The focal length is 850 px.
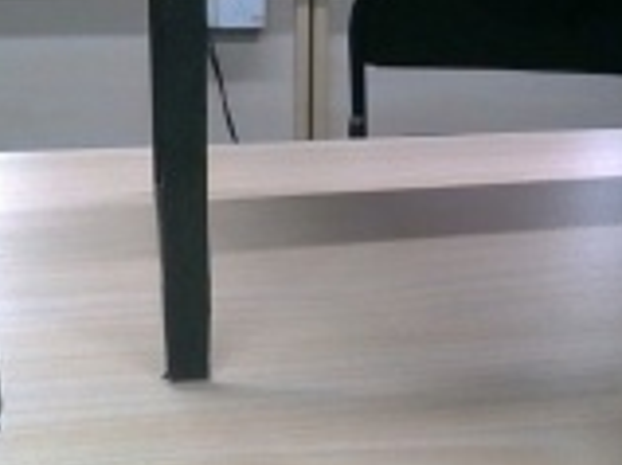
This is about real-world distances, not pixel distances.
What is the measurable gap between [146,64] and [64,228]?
1129 mm

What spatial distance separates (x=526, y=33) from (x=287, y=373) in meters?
0.845

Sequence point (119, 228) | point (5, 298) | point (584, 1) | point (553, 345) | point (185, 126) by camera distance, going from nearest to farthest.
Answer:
point (185, 126) < point (553, 345) < point (5, 298) < point (119, 228) < point (584, 1)

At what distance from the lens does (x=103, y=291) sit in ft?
1.176

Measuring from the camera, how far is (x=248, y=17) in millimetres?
1503

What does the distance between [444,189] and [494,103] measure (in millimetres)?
1150

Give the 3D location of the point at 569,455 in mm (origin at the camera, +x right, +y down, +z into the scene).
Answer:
(76, 66, 253)

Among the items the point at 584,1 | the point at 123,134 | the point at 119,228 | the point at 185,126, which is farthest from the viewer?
the point at 123,134

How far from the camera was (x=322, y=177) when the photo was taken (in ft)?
1.629

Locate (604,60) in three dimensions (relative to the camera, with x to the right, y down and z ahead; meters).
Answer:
(0.366, -0.215, 1.048)

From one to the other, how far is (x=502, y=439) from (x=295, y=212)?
0.205 m

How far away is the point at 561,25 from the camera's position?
1029 millimetres

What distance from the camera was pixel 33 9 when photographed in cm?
143.3

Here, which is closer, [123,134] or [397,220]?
[397,220]

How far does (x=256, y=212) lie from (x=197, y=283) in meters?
0.166

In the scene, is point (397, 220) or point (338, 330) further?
point (397, 220)

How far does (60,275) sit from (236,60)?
1202mm

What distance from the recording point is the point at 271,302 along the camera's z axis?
0.347 meters

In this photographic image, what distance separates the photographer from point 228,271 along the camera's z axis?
14.85 inches

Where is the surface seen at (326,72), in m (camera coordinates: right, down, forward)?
(0.029, -0.299, 1.569)

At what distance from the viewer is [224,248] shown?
402mm

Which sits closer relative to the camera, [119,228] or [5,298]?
[5,298]

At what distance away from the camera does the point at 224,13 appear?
1492 millimetres
